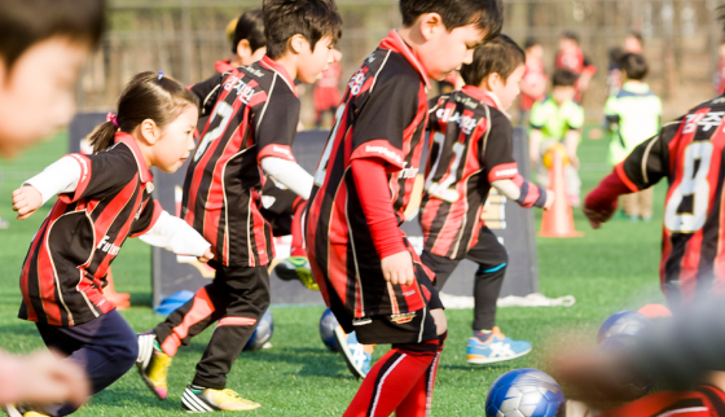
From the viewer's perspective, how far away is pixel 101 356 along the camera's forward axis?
388 cm

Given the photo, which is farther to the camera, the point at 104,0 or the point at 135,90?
the point at 135,90

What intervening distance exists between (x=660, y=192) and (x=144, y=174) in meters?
11.9

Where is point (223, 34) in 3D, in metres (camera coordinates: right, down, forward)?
(-3.87, -4.85, 28.34)

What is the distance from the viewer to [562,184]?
1111 centimetres

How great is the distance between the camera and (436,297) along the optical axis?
3.69m

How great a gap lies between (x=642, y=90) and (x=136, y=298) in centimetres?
657

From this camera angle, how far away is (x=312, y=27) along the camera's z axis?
5.06 metres

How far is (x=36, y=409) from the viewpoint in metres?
3.73

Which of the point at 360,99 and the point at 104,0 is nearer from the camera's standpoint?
the point at 104,0

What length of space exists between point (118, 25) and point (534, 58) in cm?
1355

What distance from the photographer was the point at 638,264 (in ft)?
30.0

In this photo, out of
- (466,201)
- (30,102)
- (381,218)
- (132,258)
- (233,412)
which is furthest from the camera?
(132,258)

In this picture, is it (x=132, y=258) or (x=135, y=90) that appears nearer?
(x=135, y=90)

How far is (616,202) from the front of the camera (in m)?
3.64

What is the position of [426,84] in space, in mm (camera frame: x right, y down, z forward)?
(217, -420, 3466)

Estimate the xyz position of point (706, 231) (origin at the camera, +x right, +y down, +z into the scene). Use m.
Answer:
(1.06, 0.07, 3.17)

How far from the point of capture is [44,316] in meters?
3.88

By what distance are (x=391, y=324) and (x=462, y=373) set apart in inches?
85.8

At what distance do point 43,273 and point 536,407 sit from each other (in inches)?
76.2

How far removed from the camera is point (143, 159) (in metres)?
4.09

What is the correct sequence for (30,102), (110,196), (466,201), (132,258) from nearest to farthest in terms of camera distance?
1. (30,102)
2. (110,196)
3. (466,201)
4. (132,258)

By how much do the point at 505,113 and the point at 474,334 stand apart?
1.29 meters
